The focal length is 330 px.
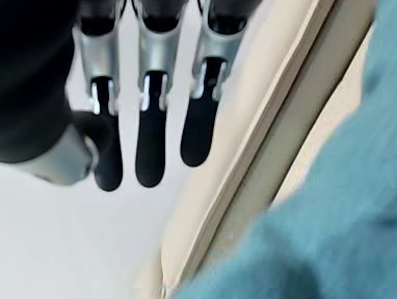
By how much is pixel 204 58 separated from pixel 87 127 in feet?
0.203

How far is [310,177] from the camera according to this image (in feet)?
0.436

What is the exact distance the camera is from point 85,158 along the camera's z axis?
0.099 m

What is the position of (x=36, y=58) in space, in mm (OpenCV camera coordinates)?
(-31, -18, 60)

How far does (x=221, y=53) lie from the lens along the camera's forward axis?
5.56 inches

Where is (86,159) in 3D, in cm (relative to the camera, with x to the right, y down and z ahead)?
(-3.5, 0.3, 10.0)

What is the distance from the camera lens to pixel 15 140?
69 mm

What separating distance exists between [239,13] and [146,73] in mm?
51

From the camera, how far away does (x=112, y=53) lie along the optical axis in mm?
135

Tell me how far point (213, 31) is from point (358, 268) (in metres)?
0.092

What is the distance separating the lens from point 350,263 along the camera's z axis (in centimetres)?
10.3

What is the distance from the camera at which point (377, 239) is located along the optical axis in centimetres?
10.6

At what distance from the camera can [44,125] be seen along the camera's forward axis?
0.236ft
